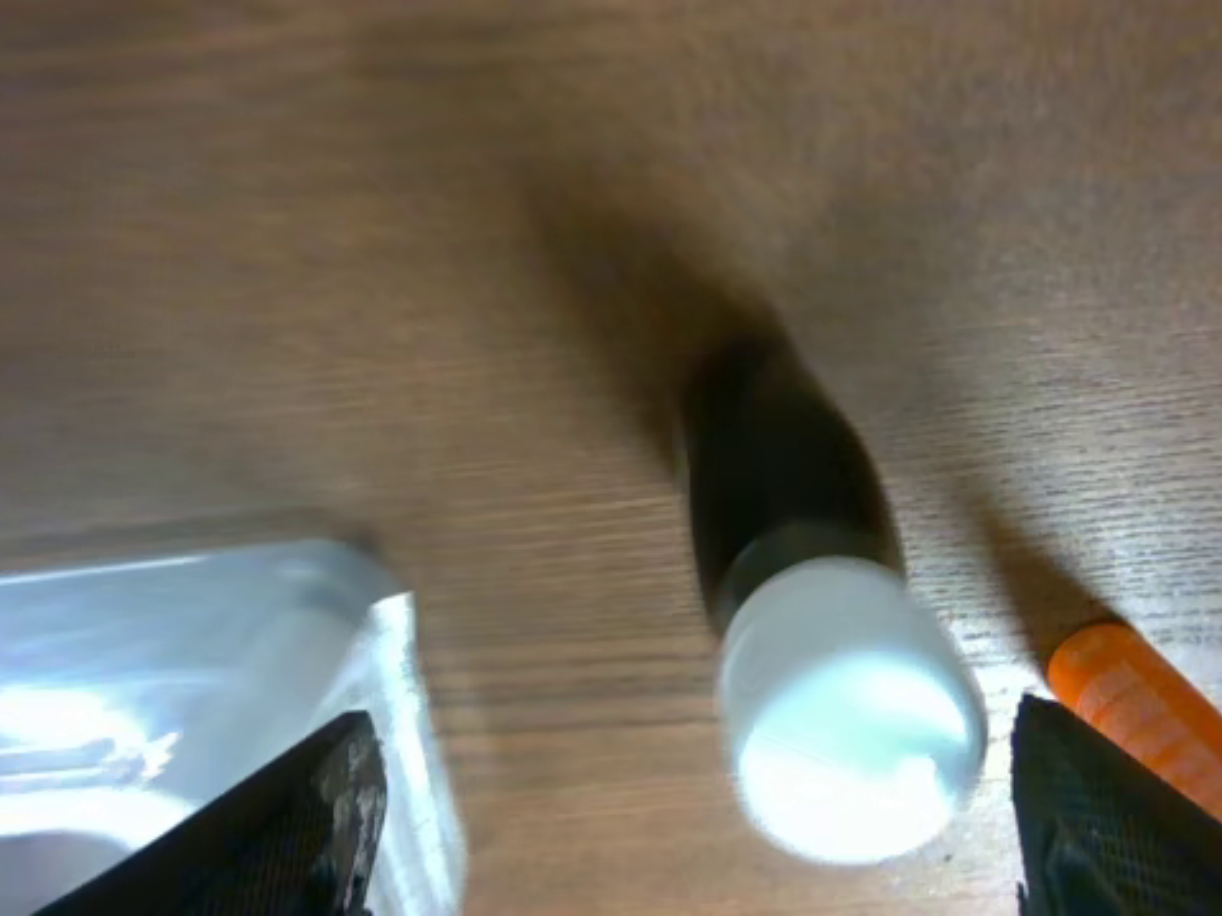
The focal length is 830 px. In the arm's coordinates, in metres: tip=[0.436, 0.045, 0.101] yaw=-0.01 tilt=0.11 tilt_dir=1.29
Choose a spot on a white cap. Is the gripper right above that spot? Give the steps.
White cap: pixel (851, 700)
Spot straight below the gripper: (653, 456)
Offset right in the image ≈ 0.021 m
Offset up in the image ≈ 0.009 m (measured in the arm's xy plane; from this camera angle, the point appears below the landing spot)
Image right, in the arm's axes = (cos(yaw), sin(yaw)) = (cos(-0.01), sin(-0.01)) = (1.000, -0.010)
Image up, in the arm's axes = (-sin(yaw), cos(yaw)) = (0.010, 1.000)
Move = offset right * image right + offset up * image up = 0.021 * (1.000, -0.010) + 0.009 * (0.010, 1.000) = (0.021, 0.009) m
Target = tip + move = (0.436, 0.045) + (0.021, 0.009) = (0.457, 0.054) m
Length of the move = sqrt(0.021^2 + 0.009^2) = 0.023 m
Lined up (within 0.02 m)? 0.023 >= 0.02, so no
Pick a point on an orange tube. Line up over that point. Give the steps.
Orange tube: pixel (1121, 688)
Spot straight below the gripper: (653, 456)
Offset right in the image ≈ 0.111 m
Offset up in the image ≈ -0.051 m
Image right, in the arm's axes = (cos(yaw), sin(yaw)) = (cos(-0.01), sin(-0.01)) = (1.000, -0.010)
Image up, in the arm's axes = (-sin(yaw), cos(yaw)) = (0.010, 1.000)
Move = offset right * image right + offset up * image up = 0.111 * (1.000, -0.010) + (-0.051) * (0.010, 1.000) = (0.110, -0.052) m
Target = tip + move = (0.436, 0.045) + (0.110, -0.052) = (0.546, -0.007) m
Length of the move = sqrt(0.110^2 + (-0.052)^2) = 0.122 m
Lined up already (within 0.02 m)? 0.122 >= 0.02, so no
